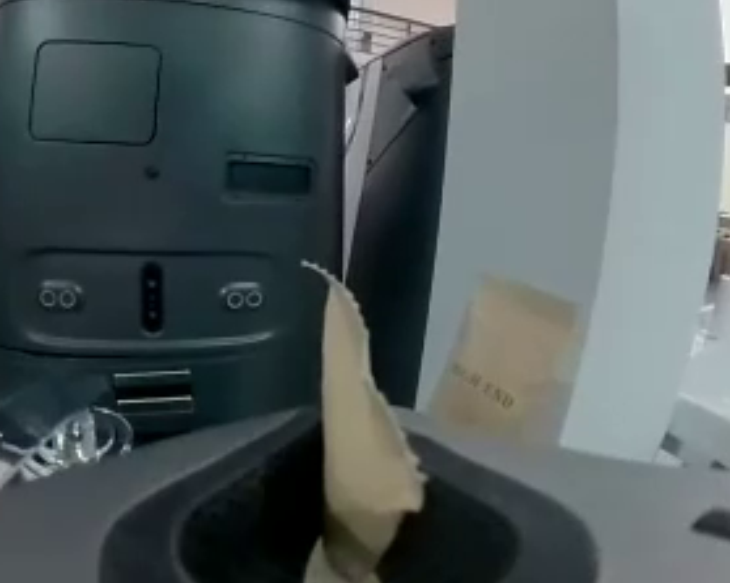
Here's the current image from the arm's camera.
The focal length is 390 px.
Input: Find the distance between the surface at column 218, row 247 and the camera.
Output: 46.8 centimetres
Input: Is a dark grey boxy machine visible?
Output: yes
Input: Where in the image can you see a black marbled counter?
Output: black marbled counter not found
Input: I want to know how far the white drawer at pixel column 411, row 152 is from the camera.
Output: not in view
Input: Is the surface at column 362, row 22 less than 900 centimetres out from the lens?
Output: yes
